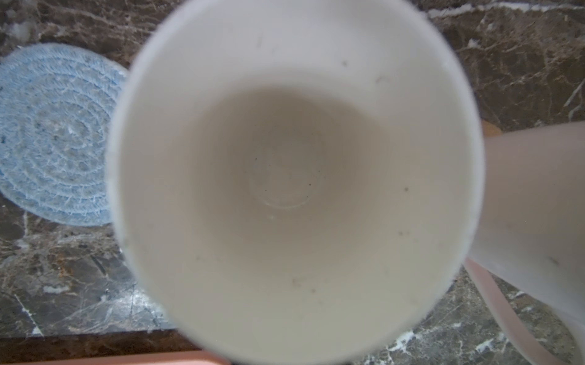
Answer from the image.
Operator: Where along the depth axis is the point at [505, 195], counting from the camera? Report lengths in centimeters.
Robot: 9.3
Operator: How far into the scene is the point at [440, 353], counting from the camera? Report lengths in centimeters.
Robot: 20.1
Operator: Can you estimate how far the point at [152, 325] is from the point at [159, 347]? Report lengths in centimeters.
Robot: 1.8
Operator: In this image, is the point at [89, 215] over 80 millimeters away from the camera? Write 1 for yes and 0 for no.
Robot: 1
